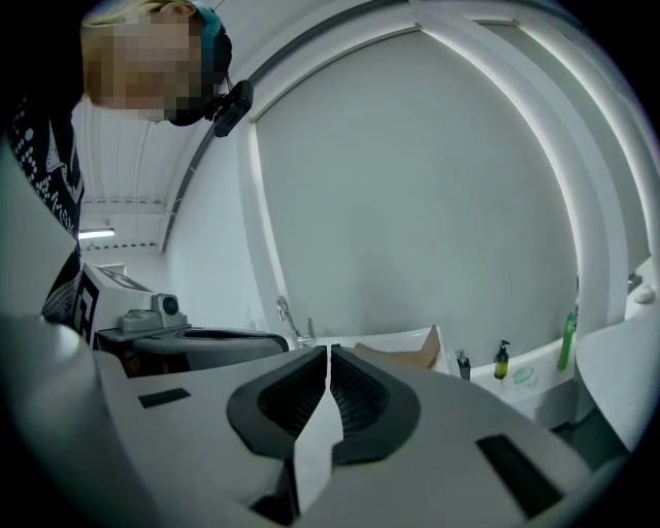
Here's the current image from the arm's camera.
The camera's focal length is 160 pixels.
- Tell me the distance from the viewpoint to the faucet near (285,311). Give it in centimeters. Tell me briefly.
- Somewhere near 48.8 centimeters.
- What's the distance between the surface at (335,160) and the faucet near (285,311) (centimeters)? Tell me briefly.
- Approximately 75.3 centimeters.
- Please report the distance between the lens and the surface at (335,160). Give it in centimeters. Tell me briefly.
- Estimated at 71.5 centimeters.
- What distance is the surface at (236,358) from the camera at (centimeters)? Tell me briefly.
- Maybe 8.6 centimeters.
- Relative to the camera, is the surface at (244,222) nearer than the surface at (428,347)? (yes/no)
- No.
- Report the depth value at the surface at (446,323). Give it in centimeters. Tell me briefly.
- Maybe 55.6 centimeters.
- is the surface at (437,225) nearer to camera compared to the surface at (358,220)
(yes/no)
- Yes.
